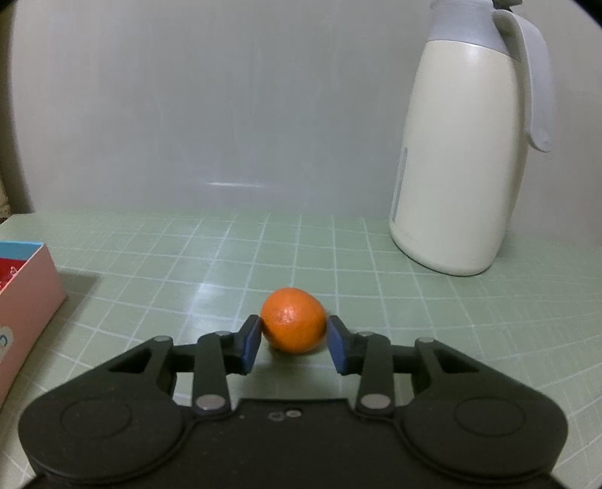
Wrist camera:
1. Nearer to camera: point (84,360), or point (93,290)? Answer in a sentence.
Of point (84,360) and point (93,290), the lower depth value goes to point (84,360).
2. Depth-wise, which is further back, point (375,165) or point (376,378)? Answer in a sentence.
In terms of distance to the camera, between point (375,165) and point (376,378) the larger belongs to point (375,165).
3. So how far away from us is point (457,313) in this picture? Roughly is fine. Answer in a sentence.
Point (457,313) has a depth from the camera of 20 cm.
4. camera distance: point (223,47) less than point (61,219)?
Yes.
